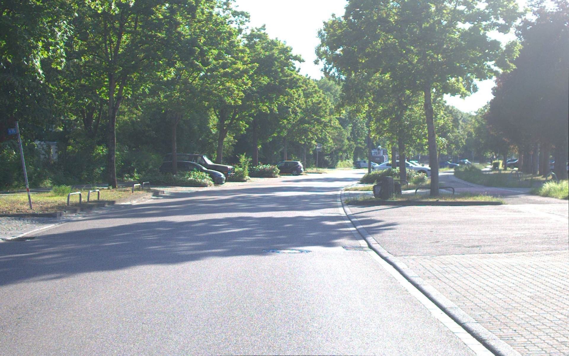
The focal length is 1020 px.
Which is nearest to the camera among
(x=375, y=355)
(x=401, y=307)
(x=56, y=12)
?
(x=375, y=355)

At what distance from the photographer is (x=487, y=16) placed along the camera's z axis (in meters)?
34.1

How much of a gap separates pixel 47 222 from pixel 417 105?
95.2ft

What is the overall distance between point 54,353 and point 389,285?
577cm

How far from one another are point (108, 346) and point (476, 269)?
25.1ft

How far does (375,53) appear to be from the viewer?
35037 millimetres

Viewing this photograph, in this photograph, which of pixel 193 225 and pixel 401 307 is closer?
pixel 401 307

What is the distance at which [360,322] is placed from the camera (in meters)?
9.93

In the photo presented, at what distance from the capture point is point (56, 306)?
1062 cm

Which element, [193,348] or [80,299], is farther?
[80,299]

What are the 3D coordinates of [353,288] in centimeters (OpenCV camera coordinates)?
(87, 139, 1241)

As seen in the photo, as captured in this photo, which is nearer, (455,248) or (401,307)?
(401,307)

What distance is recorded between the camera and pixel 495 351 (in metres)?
8.42

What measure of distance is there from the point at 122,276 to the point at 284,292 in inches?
99.8

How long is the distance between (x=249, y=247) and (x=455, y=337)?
9.43m

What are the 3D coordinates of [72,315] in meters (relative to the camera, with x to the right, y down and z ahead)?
(-2.05, 1.37, 9.90)

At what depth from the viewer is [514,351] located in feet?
27.2

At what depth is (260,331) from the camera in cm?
919

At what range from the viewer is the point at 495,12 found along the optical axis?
34560 millimetres

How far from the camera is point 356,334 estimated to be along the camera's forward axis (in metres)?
9.11

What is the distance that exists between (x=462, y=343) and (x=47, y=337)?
3.57 metres

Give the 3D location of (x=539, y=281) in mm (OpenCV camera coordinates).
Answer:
(3299, 1359, 13051)

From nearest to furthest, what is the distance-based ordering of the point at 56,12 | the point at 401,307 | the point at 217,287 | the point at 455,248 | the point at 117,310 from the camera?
the point at 117,310 < the point at 401,307 < the point at 217,287 < the point at 455,248 < the point at 56,12
